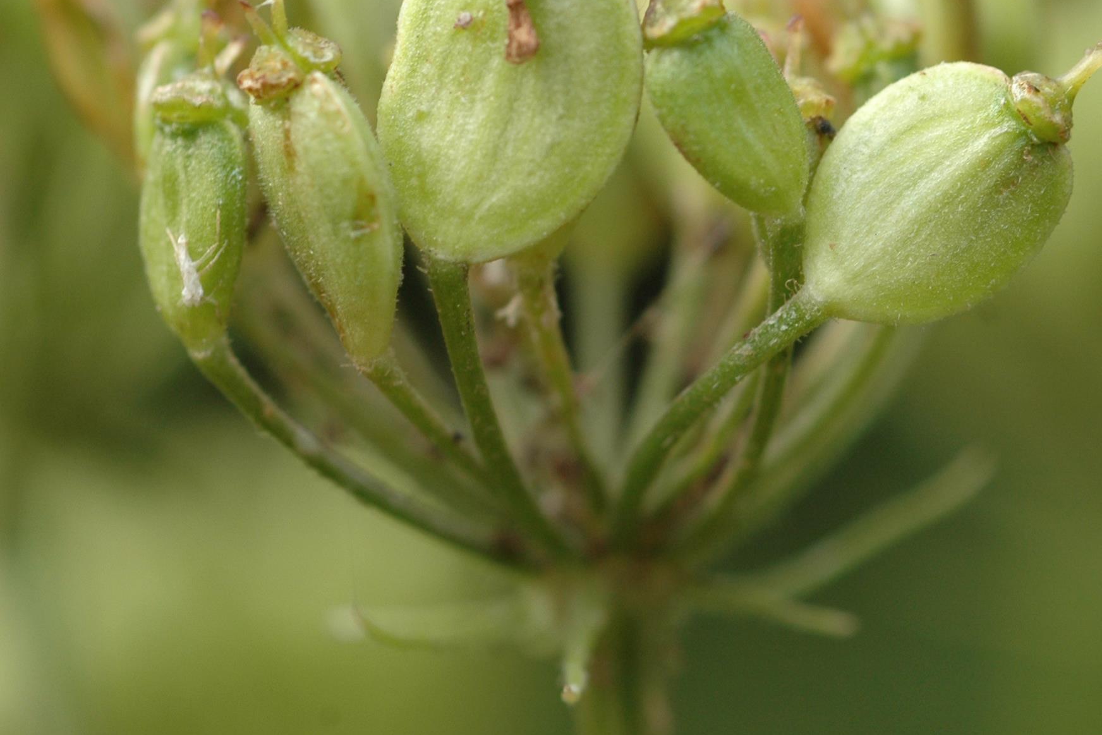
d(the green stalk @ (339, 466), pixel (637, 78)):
1.1 cm
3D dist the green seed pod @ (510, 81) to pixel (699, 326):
1.8 cm
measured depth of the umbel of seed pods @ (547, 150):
5.8 cm
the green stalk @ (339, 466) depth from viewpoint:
6.2 cm
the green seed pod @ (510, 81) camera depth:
5.8 cm
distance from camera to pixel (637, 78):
5.8 cm
